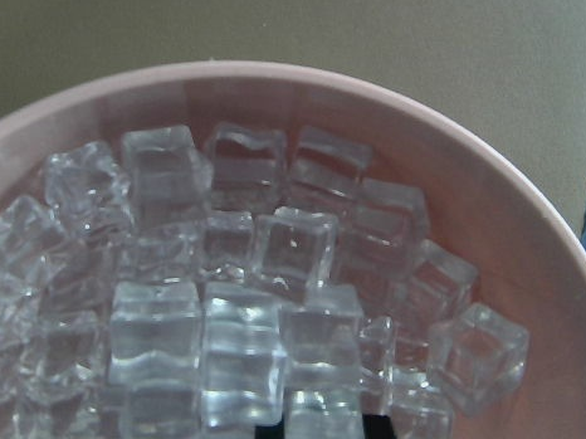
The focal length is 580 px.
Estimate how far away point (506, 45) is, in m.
0.236
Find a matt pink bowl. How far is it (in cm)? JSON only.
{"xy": [491, 215], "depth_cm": 15.7}
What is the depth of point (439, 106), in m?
0.235
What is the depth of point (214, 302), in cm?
16.9
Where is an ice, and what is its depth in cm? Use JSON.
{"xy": [477, 350], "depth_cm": 17.9}
